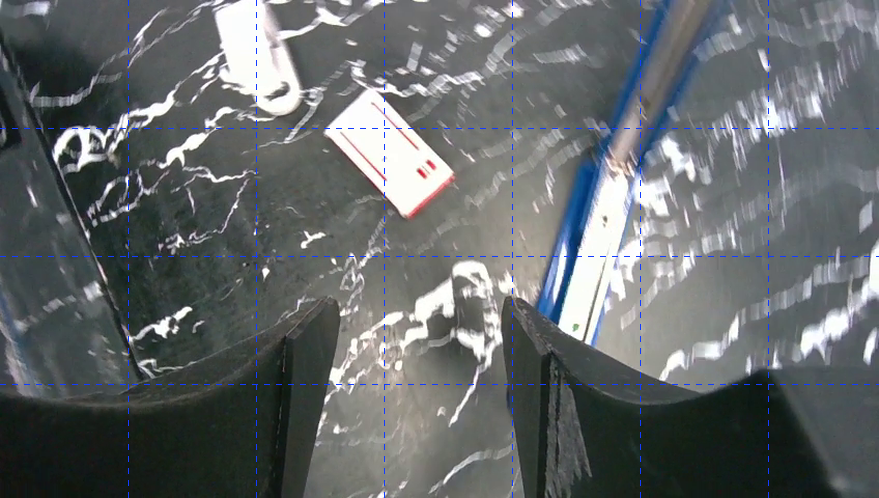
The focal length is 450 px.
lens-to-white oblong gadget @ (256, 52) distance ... 10 inches
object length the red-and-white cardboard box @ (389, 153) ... 3 inches
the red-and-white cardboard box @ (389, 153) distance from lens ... 10 inches
